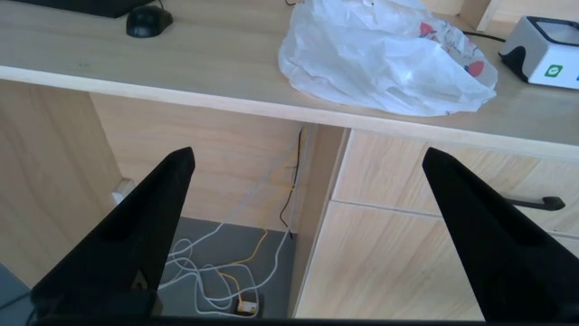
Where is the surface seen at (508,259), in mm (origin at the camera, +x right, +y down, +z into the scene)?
(60, 25, 82)

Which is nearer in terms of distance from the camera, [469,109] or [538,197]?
[469,109]

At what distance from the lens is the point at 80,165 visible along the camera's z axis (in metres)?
0.934

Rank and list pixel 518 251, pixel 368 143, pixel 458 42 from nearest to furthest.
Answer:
pixel 518 251
pixel 368 143
pixel 458 42

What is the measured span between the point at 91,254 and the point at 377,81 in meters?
0.270

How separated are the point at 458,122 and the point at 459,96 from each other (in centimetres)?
8.4

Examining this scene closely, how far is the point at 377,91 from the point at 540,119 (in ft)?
0.753

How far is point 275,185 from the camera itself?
1.116m

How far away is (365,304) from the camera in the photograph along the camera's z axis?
65.7 centimetres

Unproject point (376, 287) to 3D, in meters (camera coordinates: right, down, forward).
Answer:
(0.171, 0.239, 0.600)

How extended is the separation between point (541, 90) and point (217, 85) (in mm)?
462

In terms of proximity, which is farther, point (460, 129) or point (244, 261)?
point (244, 261)

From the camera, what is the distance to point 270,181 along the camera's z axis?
3.634 ft

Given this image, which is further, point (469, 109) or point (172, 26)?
point (172, 26)

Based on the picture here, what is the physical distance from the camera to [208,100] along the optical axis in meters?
0.334

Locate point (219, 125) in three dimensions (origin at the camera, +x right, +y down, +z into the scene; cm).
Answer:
(-23.0, -13.7, 95.6)

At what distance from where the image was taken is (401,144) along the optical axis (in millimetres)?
355

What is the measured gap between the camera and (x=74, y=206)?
0.947 meters

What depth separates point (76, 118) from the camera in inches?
34.99

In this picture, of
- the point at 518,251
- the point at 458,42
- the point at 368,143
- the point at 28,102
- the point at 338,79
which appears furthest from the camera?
the point at 28,102

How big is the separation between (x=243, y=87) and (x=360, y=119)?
140mm

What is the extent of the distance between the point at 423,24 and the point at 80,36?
20.22 inches

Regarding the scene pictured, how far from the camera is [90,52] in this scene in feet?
1.268
